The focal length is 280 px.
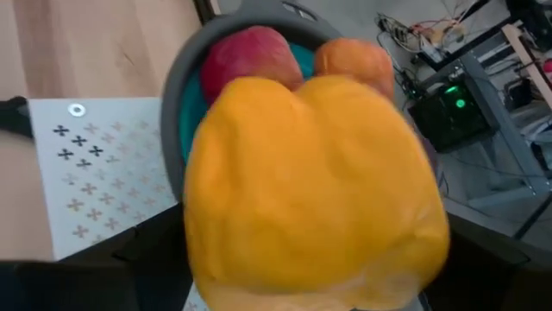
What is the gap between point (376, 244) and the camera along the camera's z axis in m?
0.065

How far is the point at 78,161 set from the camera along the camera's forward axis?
0.172 m

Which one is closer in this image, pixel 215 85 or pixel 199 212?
pixel 199 212

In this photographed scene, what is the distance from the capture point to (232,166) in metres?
0.068

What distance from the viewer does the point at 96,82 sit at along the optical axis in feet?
1.083

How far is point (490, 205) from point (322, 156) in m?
2.778

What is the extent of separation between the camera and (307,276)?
0.065m

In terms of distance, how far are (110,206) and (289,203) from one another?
0.151 meters

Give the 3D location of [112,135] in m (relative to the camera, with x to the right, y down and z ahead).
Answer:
(-0.109, -0.015, 0.188)

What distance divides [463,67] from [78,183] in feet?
9.837

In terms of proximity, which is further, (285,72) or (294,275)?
(285,72)

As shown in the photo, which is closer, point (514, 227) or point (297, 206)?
point (297, 206)

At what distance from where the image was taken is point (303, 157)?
0.225 feet

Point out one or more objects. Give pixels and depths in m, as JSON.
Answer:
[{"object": "red fruit", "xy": [246, 53], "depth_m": 0.142}]

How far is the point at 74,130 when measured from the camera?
0.580 feet

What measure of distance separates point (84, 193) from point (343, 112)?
6.53 inches

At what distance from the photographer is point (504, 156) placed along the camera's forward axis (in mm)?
2286

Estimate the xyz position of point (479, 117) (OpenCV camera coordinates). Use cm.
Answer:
(163.7, -32.2, 225.3)
